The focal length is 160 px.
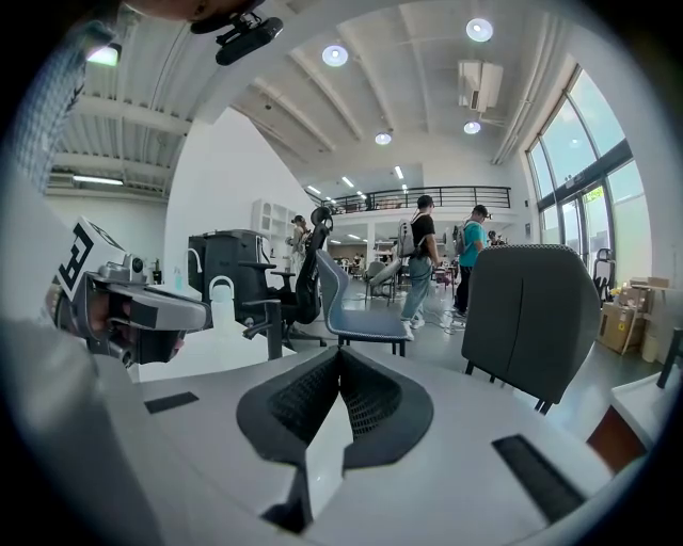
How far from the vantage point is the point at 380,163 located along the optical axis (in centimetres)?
492.5

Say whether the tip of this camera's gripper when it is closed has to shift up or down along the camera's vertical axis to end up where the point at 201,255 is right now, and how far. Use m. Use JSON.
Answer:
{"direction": "up", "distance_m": 0.210}

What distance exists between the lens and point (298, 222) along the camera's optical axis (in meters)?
3.178

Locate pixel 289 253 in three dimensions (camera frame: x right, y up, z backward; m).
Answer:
(-1.158, 0.363, -3.492)

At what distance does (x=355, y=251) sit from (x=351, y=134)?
4236 millimetres

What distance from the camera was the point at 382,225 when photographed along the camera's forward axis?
5.420m

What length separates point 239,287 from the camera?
4.641ft

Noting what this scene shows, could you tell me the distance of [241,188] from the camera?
7.719ft

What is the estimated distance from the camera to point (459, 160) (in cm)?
390.9

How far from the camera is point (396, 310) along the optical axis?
2392mm

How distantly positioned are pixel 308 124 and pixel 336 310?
5.964 meters

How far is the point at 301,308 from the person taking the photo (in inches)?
40.57

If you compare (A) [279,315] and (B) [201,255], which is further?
(B) [201,255]

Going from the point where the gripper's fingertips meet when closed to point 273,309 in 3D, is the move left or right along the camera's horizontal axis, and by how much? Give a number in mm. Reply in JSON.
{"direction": "left", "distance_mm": 168}

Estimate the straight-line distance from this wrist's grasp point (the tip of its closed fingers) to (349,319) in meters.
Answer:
0.817

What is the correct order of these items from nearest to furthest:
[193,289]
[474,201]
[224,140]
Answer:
[193,289] < [224,140] < [474,201]

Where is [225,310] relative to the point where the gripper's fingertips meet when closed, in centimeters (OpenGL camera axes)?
(-41.5, -9.8, -39.8)

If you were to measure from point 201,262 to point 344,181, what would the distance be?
5.711 metres

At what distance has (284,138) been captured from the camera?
4.534m

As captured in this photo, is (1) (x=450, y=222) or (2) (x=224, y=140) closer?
(2) (x=224, y=140)

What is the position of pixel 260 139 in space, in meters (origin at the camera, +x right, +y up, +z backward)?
(-1.650, 2.670, -2.559)

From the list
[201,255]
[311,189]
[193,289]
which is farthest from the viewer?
[311,189]

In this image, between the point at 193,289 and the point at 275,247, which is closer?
the point at 193,289

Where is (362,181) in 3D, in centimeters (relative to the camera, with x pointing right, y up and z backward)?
(77.3, 328.9, -558.3)

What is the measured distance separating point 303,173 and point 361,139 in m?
2.449

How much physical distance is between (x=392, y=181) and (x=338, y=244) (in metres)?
3.111

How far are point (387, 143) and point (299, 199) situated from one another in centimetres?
373.2
